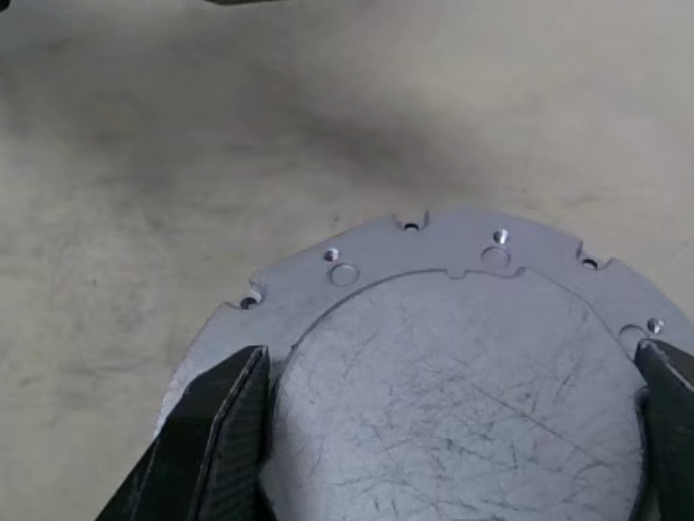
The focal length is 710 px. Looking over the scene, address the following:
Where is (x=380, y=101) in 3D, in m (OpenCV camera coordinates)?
(0.008, -0.040, 0.177)

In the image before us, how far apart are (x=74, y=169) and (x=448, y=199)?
3.41 inches

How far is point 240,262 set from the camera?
15.0 centimetres

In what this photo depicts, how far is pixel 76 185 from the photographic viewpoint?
163 millimetres

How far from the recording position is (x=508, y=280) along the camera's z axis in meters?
0.110

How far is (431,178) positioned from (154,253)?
0.064 metres

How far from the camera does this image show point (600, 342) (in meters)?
0.102

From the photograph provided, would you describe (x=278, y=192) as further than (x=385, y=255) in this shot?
Yes

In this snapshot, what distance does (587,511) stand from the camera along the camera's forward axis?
0.287ft

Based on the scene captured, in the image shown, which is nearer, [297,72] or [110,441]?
[110,441]

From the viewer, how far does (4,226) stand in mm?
157

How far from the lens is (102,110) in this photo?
177 mm

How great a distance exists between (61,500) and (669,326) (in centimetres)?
10.2

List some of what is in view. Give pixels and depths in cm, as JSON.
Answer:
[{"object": "lid", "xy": [455, 430], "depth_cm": 9.5}]

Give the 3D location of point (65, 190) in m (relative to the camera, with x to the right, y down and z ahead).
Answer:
(-0.064, -0.016, 0.162)

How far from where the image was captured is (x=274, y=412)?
98 millimetres

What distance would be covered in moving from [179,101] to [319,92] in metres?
0.035
